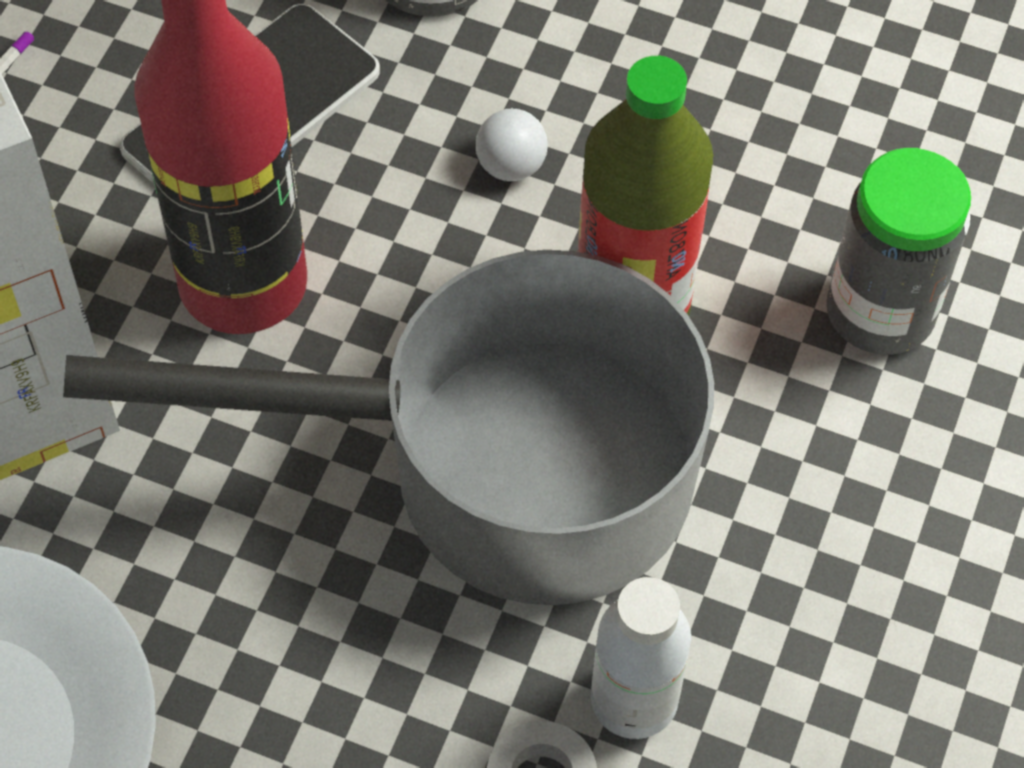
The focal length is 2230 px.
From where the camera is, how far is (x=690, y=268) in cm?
123.5

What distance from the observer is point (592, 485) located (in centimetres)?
124.0

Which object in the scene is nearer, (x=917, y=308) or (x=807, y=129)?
(x=917, y=308)

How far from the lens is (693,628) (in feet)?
3.95

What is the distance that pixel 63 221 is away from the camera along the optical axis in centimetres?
132.8

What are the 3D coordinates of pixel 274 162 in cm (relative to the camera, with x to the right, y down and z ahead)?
(-12.4, -11.6, 117.1)

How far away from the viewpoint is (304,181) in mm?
1343

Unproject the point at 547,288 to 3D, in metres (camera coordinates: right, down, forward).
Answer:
(0.020, -0.053, 1.236)

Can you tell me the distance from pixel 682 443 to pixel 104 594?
32.9cm

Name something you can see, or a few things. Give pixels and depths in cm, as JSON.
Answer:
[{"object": "jar", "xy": [898, 250], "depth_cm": 119.5}]

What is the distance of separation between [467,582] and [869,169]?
31.1cm

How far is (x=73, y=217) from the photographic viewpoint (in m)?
1.33

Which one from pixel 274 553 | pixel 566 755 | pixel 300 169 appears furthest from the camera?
pixel 300 169

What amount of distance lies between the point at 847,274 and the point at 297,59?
0.37 m

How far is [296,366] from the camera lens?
1.28m

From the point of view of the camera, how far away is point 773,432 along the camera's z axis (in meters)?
1.26

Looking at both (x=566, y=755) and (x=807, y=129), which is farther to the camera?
(x=807, y=129)
